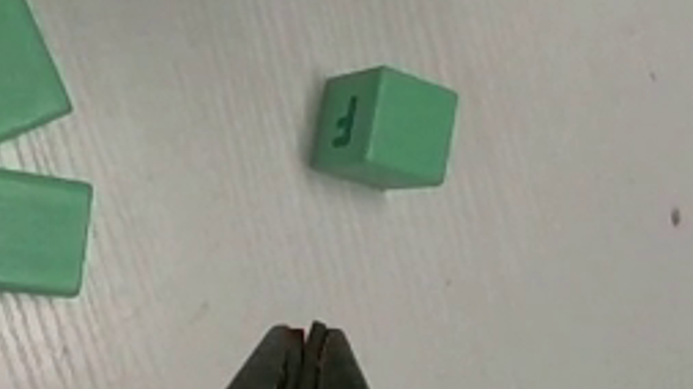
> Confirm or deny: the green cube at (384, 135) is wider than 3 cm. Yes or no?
Yes.
